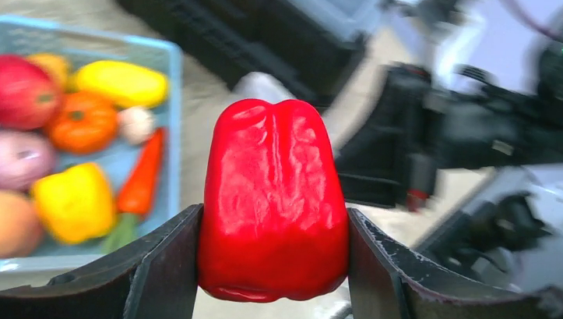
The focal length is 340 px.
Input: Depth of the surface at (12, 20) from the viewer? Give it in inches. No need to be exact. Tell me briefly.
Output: Maybe 16 inches.
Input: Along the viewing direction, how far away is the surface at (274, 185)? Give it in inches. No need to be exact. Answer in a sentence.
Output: The surface at (274, 185) sits about 5 inches away.
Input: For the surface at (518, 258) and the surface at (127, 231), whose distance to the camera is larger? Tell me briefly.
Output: The surface at (518, 258), by depth.
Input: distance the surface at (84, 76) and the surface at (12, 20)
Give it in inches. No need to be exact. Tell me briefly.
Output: Around 4 inches, point to point.
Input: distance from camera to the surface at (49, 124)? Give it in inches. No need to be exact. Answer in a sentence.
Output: The surface at (49, 124) sits about 15 inches away.
